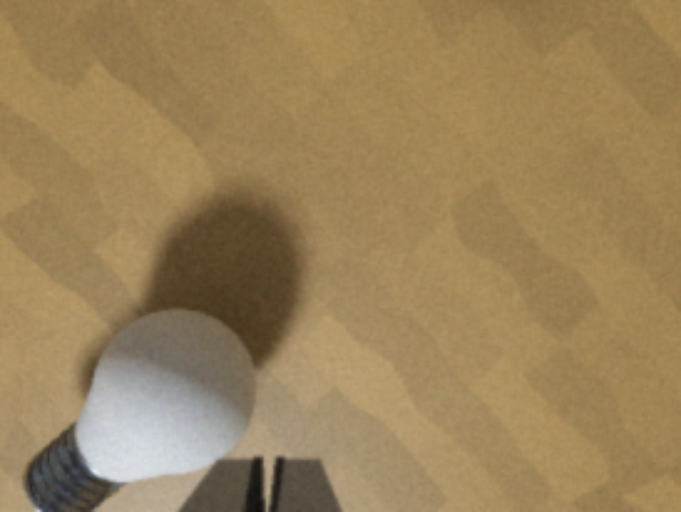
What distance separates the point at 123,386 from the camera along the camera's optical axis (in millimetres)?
163

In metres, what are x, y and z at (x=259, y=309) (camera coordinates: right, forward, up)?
(-0.017, 0.187, -0.011)

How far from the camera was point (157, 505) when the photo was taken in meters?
0.204

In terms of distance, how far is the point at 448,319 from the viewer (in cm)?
18.3

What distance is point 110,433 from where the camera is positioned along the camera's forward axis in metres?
0.166

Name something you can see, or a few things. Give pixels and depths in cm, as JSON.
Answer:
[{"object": "bulb", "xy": [147, 413], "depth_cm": 16.1}]

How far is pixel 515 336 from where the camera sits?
18.2cm

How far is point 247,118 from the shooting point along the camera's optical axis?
0.176m

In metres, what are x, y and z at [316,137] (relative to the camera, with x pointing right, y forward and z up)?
(-0.005, 0.176, 0.024)

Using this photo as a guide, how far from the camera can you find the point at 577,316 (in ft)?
0.587

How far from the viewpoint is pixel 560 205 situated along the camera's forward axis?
0.173 metres
